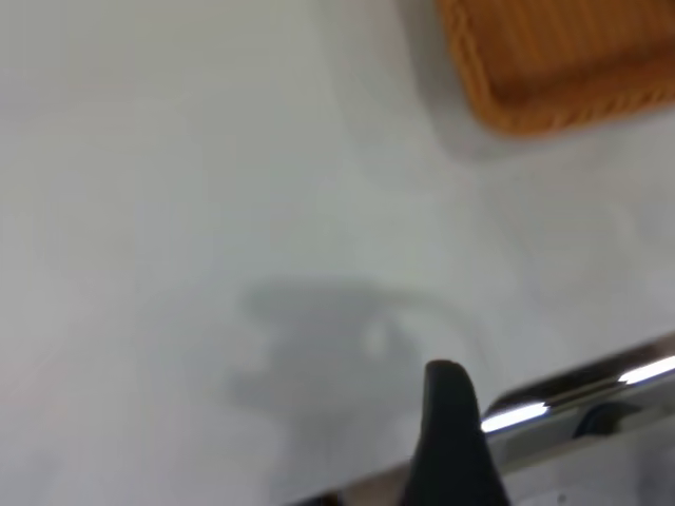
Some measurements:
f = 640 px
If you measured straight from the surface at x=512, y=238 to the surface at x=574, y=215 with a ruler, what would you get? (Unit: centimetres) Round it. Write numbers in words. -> five centimetres
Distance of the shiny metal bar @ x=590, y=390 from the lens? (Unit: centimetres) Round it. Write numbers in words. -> one hundred five centimetres
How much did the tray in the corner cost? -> Can't tell from the photo.
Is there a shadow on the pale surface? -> Yes, a soft grey shadow falls on it.
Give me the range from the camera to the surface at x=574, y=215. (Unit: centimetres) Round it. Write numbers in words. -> fifty centimetres
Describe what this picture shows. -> A blurry view of a pale surface with part of an orange-brown tray at the top right, a shiny metal edge at the lower right, and a dark gripper finger at the bottom.
